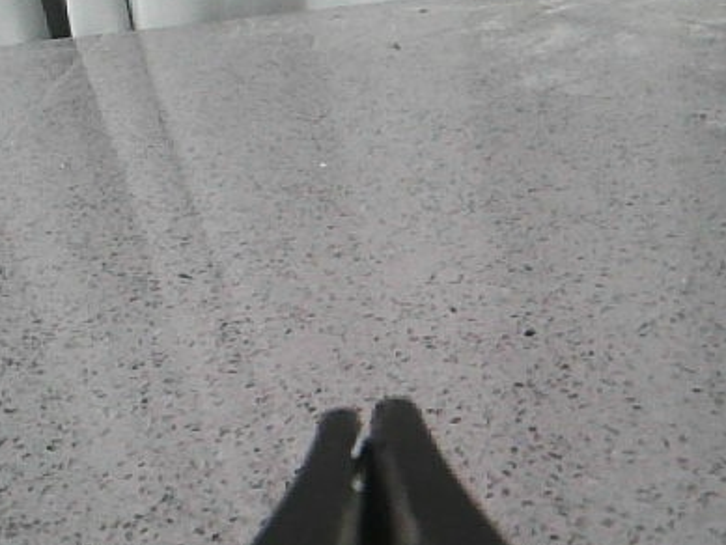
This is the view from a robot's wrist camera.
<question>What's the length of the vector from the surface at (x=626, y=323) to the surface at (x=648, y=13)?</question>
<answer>32.2 cm</answer>
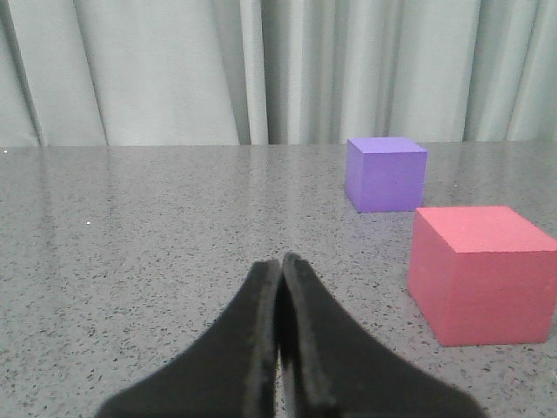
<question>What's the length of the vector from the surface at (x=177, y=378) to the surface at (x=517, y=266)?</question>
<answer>20.9 cm</answer>
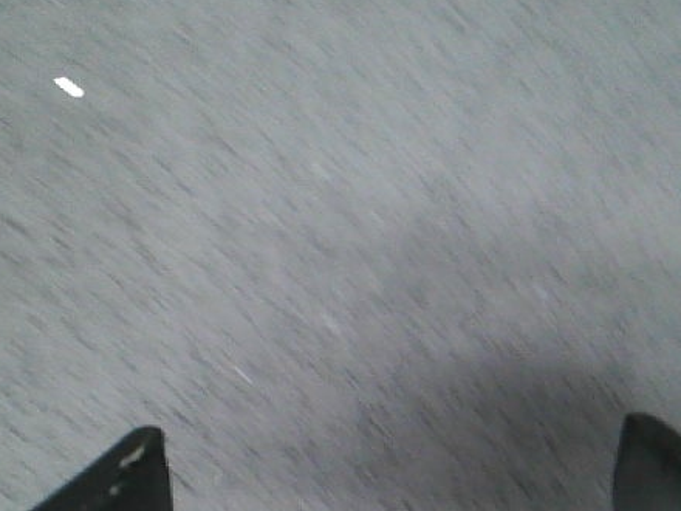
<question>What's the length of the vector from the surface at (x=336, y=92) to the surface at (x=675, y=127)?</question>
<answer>15.2 cm</answer>
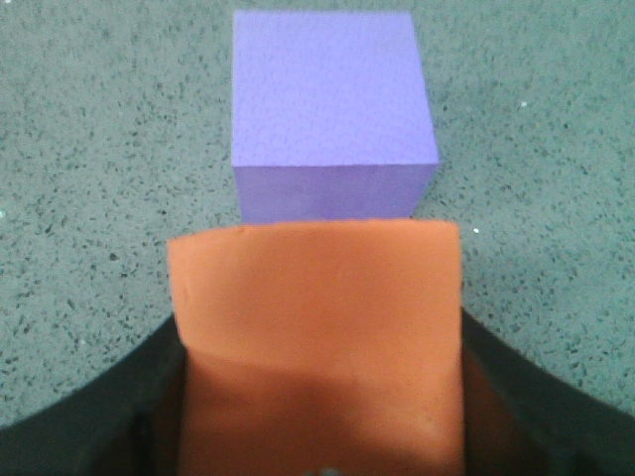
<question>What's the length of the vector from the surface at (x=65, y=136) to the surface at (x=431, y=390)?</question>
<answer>18.7 cm</answer>
